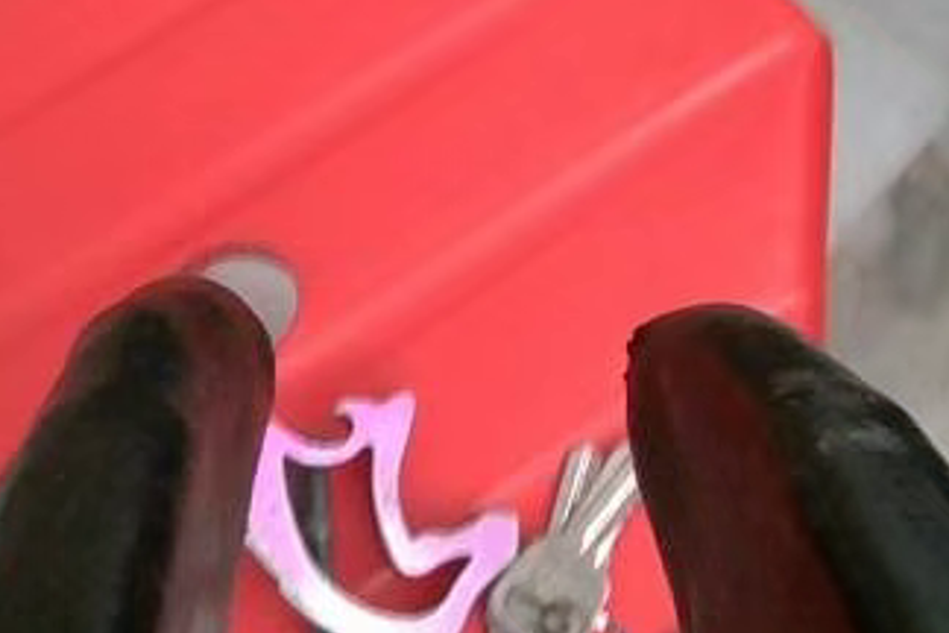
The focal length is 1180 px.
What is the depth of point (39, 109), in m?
0.271
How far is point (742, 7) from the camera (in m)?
0.277
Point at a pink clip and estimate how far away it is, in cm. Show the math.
Location: (481, 543)
Edge pixels: (296, 435), (462, 628)
Size in pixels = sqrt((462 - 296)**2 + (628 - 435)**2) = 255 px
Physical size ~ 4.9 cm
Distance from the camera = focal length * physical size / size in pixels = 1180 * 4.9 / 255 = 22.7 cm
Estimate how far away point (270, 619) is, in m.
0.225
